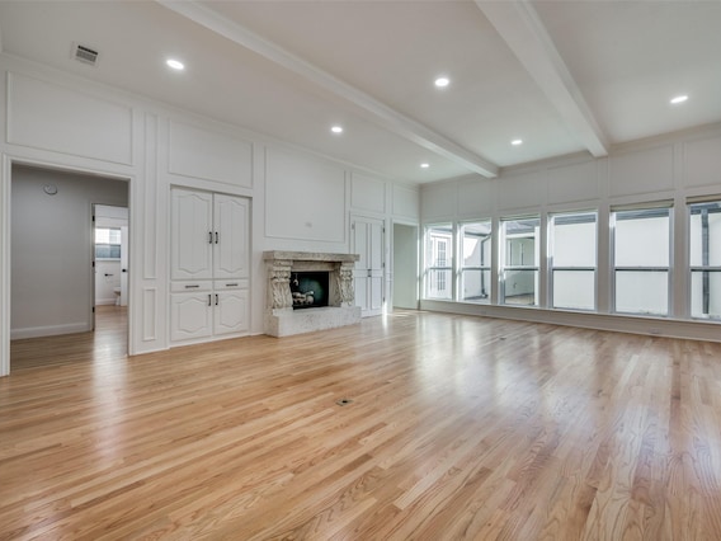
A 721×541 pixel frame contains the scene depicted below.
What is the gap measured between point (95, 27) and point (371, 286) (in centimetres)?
577

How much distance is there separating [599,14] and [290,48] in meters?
2.71

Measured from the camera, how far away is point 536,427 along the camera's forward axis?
226cm

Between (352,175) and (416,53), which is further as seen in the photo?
(352,175)

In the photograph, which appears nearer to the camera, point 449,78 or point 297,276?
point 449,78

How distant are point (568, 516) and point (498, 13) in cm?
323

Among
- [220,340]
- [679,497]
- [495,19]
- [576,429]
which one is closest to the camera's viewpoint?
[679,497]

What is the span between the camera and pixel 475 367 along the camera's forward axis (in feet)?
11.9

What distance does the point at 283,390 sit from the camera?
302cm

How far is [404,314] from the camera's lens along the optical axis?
7818 mm

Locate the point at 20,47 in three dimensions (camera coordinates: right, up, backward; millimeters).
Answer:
(-3252, 2139, -3415)

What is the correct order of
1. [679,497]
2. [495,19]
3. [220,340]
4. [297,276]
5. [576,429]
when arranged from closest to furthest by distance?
[679,497]
[576,429]
[495,19]
[220,340]
[297,276]

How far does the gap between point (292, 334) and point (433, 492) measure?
13.2 feet

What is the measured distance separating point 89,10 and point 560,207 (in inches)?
277

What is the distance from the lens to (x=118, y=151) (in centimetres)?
421

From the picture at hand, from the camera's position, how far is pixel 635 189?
553 cm

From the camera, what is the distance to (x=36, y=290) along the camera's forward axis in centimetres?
534

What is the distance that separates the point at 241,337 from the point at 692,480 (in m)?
5.05

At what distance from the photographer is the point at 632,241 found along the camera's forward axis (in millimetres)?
5668

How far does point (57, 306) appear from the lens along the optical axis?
18.1 ft

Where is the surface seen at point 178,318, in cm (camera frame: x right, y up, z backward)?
(-244, -64, -470)

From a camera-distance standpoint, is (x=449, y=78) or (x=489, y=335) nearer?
(x=449, y=78)

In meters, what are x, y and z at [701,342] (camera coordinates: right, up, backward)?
(5.02, -1.06, -4.79)
